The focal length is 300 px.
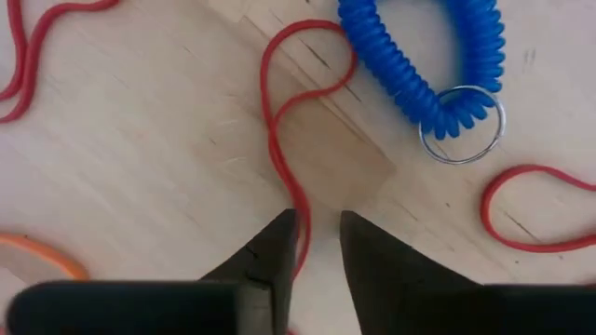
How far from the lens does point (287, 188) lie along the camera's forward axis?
104 millimetres

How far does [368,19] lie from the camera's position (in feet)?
0.271

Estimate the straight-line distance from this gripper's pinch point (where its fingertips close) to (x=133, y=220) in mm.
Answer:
71

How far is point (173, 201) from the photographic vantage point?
0.358 feet

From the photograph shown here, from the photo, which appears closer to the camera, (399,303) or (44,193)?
(399,303)

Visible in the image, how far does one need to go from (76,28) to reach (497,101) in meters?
0.133

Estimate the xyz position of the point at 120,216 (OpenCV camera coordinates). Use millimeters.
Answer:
(-65, 17, 112)

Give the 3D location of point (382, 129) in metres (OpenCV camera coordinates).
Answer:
(0.028, -0.013, 0.097)

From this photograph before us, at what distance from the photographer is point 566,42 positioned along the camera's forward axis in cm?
8.6

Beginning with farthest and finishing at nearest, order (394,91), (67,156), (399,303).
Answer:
(67,156), (394,91), (399,303)

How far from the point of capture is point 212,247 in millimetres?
112

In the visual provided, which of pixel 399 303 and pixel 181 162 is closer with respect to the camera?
pixel 399 303

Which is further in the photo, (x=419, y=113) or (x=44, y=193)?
(x=44, y=193)

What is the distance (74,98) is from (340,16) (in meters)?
0.093

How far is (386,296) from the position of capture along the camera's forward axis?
2.71 inches

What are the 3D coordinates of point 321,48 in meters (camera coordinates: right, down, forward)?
(0.008, -0.037, 0.093)

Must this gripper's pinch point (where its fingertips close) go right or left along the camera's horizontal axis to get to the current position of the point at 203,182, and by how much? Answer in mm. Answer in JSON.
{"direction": "left", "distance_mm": 43}

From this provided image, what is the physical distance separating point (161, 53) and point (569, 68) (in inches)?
4.90

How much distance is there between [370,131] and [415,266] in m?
0.047

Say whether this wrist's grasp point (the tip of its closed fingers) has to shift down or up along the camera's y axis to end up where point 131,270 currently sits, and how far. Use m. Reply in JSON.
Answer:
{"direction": "down", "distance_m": 0.021}

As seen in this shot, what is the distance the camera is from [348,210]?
10.4cm

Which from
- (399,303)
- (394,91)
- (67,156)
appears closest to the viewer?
(399,303)

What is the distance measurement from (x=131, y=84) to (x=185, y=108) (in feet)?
0.065

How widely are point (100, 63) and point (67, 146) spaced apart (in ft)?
0.108

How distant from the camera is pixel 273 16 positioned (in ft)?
0.300

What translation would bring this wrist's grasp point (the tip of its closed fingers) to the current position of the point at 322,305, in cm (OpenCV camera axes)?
(0.0, 3.3, 0.5)

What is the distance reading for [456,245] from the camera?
4.08 inches
